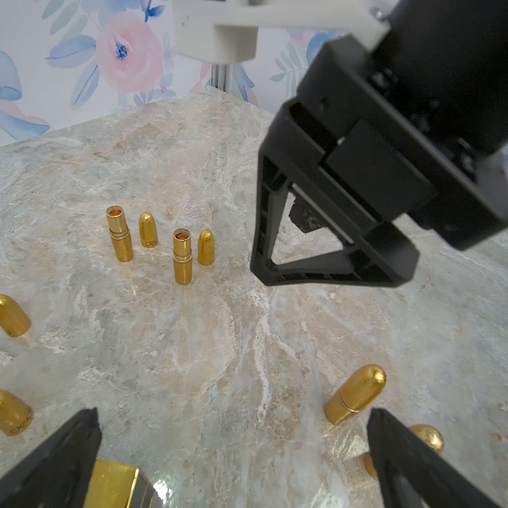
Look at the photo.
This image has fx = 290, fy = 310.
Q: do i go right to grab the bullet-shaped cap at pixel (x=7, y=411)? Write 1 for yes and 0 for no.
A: 0
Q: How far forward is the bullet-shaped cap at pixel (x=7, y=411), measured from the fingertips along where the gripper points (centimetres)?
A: 6.3 cm.
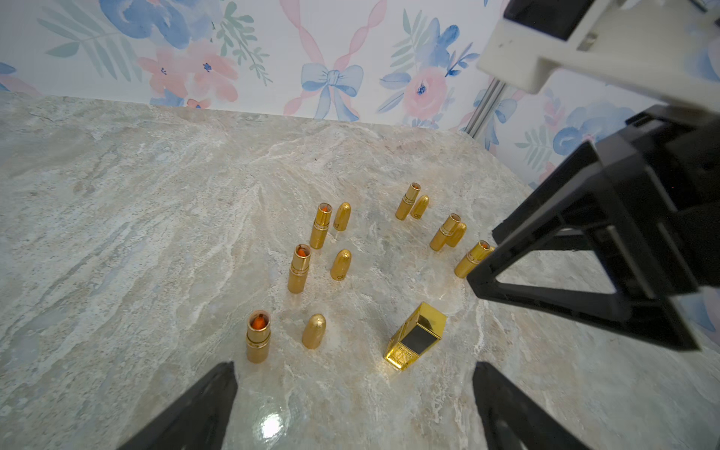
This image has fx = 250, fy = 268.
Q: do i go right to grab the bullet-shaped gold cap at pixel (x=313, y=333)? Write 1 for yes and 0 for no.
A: 0
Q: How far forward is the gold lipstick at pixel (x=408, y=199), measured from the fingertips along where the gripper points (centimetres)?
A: 30.5 cm.
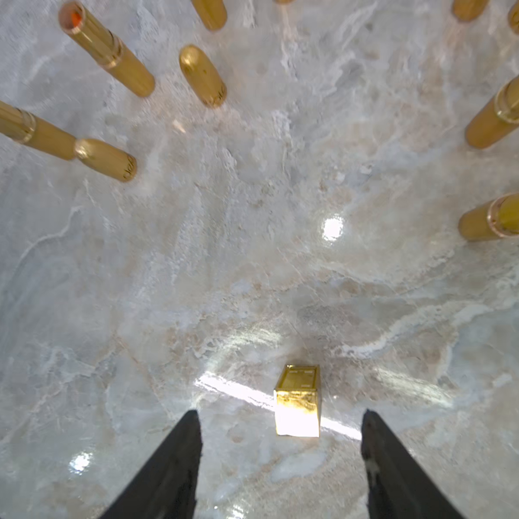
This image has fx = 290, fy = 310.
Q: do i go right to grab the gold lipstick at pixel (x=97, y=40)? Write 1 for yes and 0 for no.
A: 0
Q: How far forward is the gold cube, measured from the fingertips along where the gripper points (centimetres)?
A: 4.0 cm.
